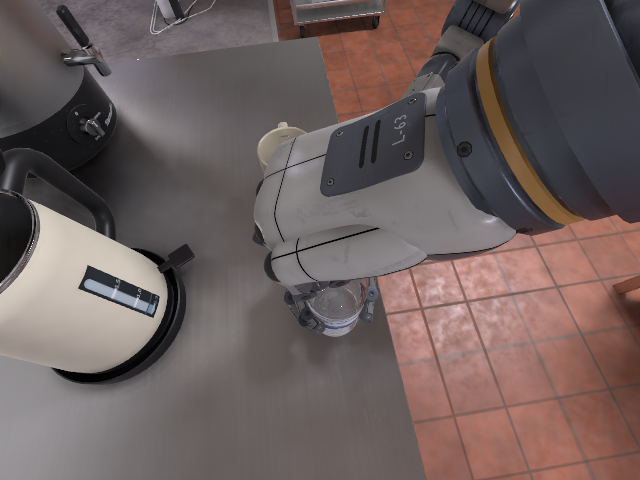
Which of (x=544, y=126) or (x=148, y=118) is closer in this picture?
(x=544, y=126)

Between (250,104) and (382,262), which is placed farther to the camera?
(250,104)

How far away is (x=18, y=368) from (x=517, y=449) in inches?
55.19

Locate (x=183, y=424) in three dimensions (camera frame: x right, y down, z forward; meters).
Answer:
(-0.163, 0.220, 0.368)

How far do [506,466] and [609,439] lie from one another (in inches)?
15.16

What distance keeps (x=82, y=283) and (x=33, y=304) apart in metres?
0.038

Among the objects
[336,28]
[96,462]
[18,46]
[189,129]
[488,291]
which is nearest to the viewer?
[96,462]

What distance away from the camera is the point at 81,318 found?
0.954ft

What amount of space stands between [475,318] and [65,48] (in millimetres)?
1461

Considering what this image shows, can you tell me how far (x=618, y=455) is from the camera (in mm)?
1065

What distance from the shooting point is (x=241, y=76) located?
64.7 centimetres

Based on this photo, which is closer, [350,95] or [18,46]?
[18,46]

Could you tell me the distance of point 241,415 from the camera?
37.0 cm

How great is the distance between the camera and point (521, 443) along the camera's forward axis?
1091 millimetres

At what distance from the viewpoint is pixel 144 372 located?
396 millimetres

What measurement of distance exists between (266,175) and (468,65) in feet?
0.309

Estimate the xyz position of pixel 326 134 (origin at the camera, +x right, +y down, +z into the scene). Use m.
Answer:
(0.003, -0.045, 0.133)

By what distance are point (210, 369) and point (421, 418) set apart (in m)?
1.026

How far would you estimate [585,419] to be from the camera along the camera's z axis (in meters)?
1.115

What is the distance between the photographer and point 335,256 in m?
0.114

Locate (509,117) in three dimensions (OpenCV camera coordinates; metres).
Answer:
(0.044, -0.029, 0.072)

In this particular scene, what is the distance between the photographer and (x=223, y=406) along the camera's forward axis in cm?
37.5

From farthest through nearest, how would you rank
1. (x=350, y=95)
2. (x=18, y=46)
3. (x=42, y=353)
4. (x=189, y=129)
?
(x=350, y=95), (x=189, y=129), (x=18, y=46), (x=42, y=353)
